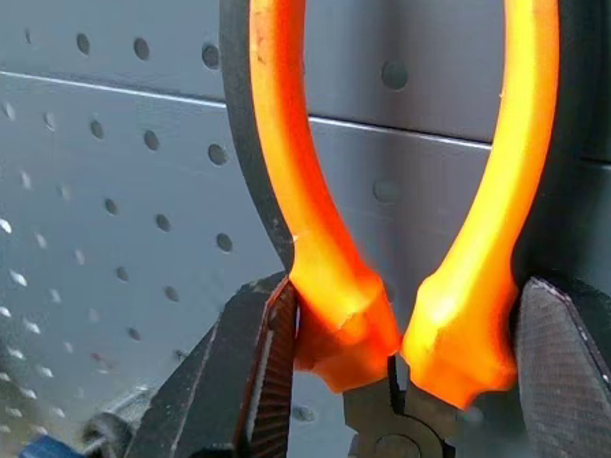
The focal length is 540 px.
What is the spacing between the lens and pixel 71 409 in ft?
0.775

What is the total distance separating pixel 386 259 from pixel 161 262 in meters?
0.074

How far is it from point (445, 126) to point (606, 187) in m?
0.030

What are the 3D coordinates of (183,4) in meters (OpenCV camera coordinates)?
(-0.027, -0.051, 0.126)

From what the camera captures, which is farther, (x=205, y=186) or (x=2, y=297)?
(x=2, y=297)

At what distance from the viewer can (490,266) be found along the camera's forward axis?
3.23 inches

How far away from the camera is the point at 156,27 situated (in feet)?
0.435

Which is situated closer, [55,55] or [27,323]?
[55,55]

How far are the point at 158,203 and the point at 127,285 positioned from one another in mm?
38

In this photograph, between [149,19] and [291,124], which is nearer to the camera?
[291,124]

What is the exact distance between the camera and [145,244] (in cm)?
16.4

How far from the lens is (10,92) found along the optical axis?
175mm

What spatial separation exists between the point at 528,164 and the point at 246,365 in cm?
5.0

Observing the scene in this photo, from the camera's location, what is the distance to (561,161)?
7.8 centimetres

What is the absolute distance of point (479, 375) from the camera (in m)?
0.088

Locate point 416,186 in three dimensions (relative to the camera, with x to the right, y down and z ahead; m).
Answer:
(0.022, -0.009, 0.108)

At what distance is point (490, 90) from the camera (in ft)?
0.304
